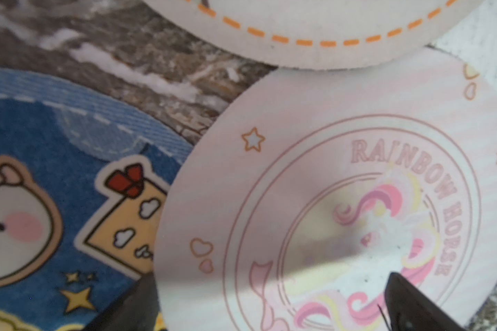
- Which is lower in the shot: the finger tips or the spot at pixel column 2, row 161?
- The finger tips are lower in the shot.
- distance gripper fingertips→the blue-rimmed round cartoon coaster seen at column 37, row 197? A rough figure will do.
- I estimate 9cm.
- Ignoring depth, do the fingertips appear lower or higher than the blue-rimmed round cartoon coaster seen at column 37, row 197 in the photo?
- The fingertips are lower in the photo.
